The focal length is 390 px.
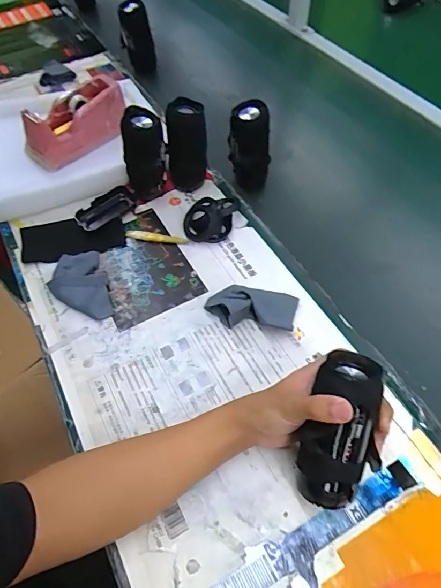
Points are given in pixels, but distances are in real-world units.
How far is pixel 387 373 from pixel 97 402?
1.253ft

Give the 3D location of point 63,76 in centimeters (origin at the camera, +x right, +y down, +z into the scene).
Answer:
(-38.3, -53.0, 94.9)

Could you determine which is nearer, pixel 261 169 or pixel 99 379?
pixel 99 379

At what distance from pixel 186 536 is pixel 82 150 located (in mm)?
678

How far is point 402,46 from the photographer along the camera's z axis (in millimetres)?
1297

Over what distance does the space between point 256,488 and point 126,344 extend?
253 mm

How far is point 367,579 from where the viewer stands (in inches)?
15.40

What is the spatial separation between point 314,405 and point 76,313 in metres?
0.376

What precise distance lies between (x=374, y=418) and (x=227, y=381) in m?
0.197

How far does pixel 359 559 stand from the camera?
1.314ft

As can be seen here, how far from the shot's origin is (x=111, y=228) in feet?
2.198

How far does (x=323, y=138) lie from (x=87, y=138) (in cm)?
93.4

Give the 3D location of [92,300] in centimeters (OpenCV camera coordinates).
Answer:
(-19.2, 1.0, 58.6)

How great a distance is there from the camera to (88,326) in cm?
56.7

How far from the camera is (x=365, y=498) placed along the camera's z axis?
0.437 meters

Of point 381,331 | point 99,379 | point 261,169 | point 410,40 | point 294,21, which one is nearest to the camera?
point 99,379

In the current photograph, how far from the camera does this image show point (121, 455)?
1.375 feet

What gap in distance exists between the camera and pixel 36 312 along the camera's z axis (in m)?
0.585

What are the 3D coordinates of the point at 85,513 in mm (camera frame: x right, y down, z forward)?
(-136, 222, 394)

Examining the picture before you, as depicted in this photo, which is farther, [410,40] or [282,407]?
[410,40]

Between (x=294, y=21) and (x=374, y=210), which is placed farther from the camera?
(x=294, y=21)

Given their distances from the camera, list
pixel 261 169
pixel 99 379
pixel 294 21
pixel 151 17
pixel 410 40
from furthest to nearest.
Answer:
pixel 410 40 → pixel 294 21 → pixel 151 17 → pixel 261 169 → pixel 99 379

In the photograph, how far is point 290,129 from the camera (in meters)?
1.415
